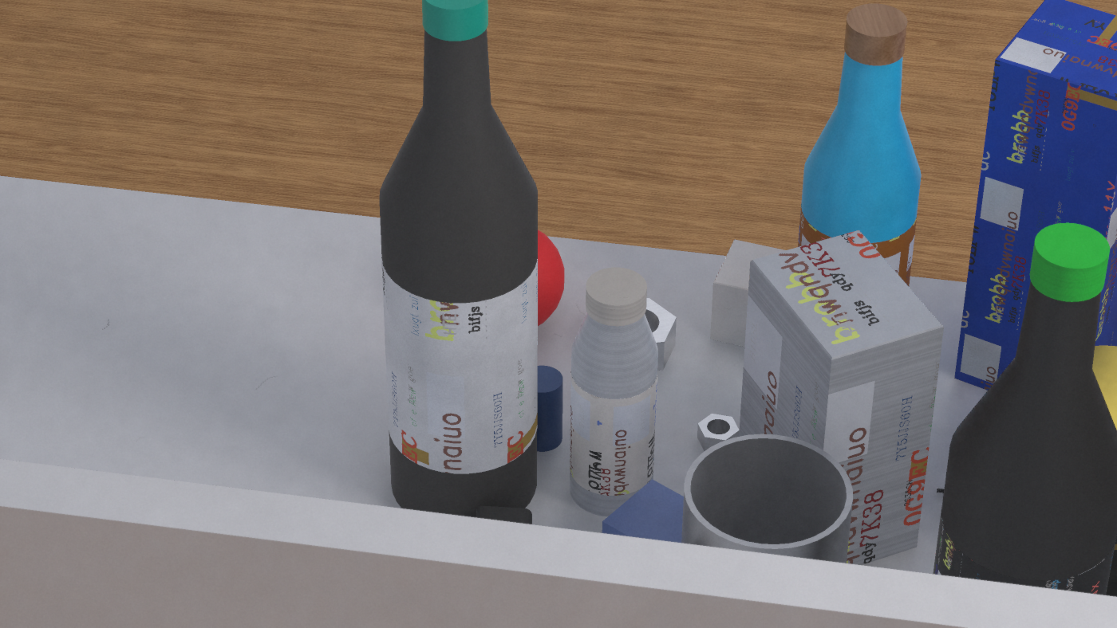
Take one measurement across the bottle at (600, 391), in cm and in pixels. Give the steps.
True size ≈ 4.3 cm
Edge pixels: (570, 391), (656, 393)
Apparent size = √((656 − 570)² + (393 − 391)²) = 86 px
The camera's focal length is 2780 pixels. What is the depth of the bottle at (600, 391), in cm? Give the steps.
Depth = focal length × true size ÷ apparent size = 2780 × 4.3 ÷ 86 = 139.0 cm
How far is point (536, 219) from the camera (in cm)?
133.3
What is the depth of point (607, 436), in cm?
139.4
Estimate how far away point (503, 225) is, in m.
1.307
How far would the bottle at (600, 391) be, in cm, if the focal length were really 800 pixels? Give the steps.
Depth = focal length × true size ÷ apparent size = 800 × 4.3 ÷ 86 = 40.0 cm
